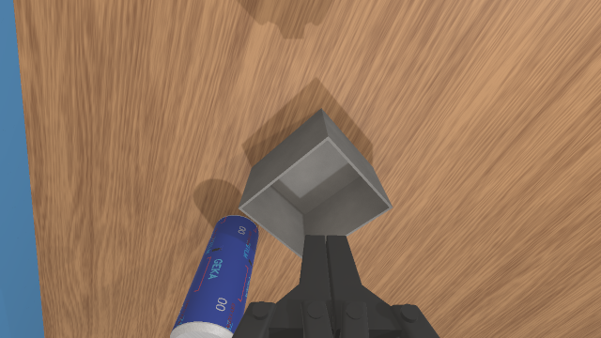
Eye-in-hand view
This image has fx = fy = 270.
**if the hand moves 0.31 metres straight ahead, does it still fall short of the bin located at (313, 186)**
no

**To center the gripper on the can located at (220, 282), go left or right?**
left

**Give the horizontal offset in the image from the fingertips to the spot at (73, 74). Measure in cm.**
left by 21.3 centimetres

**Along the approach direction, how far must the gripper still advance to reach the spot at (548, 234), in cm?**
17.2 centimetres

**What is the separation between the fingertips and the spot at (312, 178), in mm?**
181 millimetres

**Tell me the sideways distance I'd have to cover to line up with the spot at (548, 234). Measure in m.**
right by 0.296 metres

